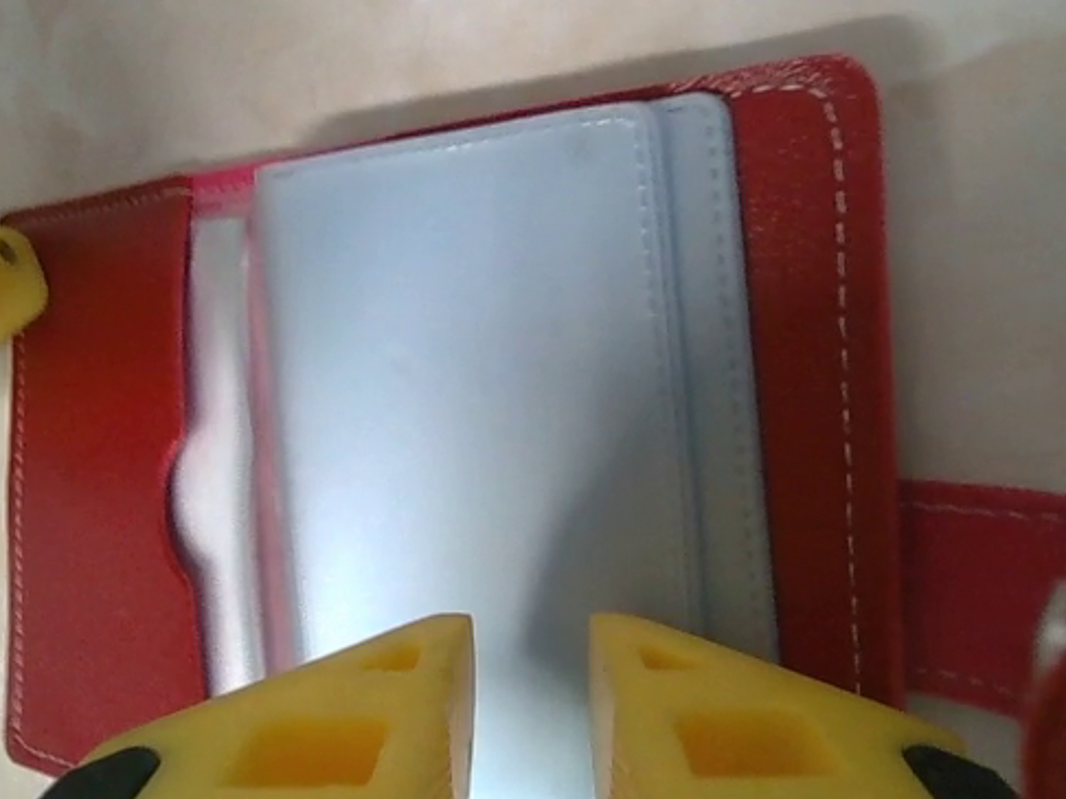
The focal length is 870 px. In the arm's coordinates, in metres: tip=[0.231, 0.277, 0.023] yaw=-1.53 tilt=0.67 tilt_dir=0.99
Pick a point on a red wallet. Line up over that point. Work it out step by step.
Red wallet: at (913, 584)
Spot straight below the gripper: (558, 637)
Offset right in the picture ≈ 0.035 m
Offset up in the picture ≈ 0.011 m
Picture right, in the arm's axes = (cos(yaw), sin(yaw)) = (cos(-1.53), sin(-1.53)) = (0.041, -0.999)
Picture up, in the arm's axes = (-sin(yaw), cos(yaw)) = (0.999, 0.041)
Move = offset right * picture right + offset up * picture up = 0.035 * (0.041, -0.999) + 0.011 * (0.999, 0.041) = (0.012, -0.035) m
Target = tip + move = (0.231, 0.277) + (0.012, -0.035) = (0.243, 0.242) m
Distance to move = sqrt(0.012^2 + (-0.035)^2) = 0.037 m
Lined up before the move (within 0.02 m)? 0.037 >= 0.02, so no
